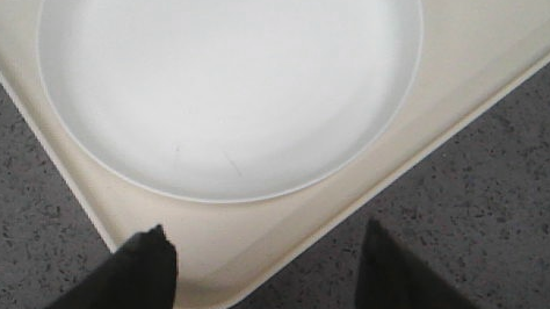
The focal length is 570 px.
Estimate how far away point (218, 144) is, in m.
0.271
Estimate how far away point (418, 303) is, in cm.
9.1
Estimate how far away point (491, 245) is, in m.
0.251
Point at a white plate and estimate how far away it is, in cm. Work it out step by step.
Pixel: (230, 35)
Edges: (38, 46), (419, 46)
Size in the image = 419 - 38 = 381 px
Actual size ≈ 18.2 cm
Depth = focal length × actual size / size in the image = 570 × 18.2 / 381 = 27.2 cm
